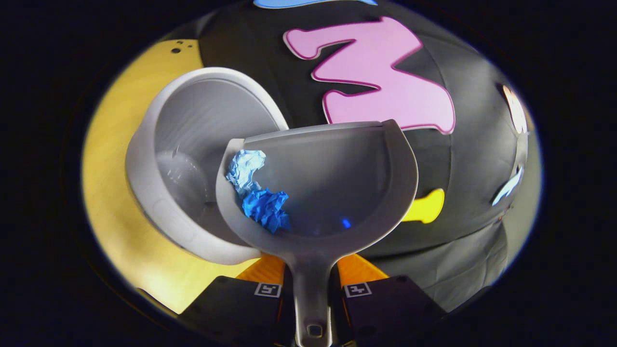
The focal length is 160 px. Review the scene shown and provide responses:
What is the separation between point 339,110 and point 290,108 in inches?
3.84

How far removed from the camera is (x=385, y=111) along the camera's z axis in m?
0.226

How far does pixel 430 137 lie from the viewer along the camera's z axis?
0.738 feet

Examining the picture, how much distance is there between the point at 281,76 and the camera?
9.48 inches

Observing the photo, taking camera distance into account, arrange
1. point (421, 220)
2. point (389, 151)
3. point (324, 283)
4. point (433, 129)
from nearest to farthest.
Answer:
1. point (324, 283)
2. point (389, 151)
3. point (433, 129)
4. point (421, 220)

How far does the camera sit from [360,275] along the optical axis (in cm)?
7.8

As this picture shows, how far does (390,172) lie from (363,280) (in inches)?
4.68

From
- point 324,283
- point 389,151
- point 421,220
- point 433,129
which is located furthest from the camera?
point 421,220

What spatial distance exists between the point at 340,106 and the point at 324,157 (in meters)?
0.153

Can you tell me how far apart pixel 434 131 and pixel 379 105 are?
130 mm

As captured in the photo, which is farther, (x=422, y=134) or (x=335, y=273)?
(x=422, y=134)

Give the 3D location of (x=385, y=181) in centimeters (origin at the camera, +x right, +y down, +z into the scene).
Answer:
(7.8, 0.5, 14.5)

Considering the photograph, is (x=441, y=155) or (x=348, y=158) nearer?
(x=348, y=158)

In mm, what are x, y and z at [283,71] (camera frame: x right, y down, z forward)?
(-50, -236, 232)

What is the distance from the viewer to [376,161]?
6.02 inches

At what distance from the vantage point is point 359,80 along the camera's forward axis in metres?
0.207

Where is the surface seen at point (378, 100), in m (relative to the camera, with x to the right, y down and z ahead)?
(0.120, -0.151, 0.219)

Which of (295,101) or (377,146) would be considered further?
(295,101)

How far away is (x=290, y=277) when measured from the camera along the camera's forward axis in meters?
0.080

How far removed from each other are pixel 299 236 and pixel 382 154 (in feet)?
0.426

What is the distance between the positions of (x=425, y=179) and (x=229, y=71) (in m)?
0.404

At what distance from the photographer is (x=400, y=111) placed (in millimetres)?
217

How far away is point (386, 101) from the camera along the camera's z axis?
0.706ft
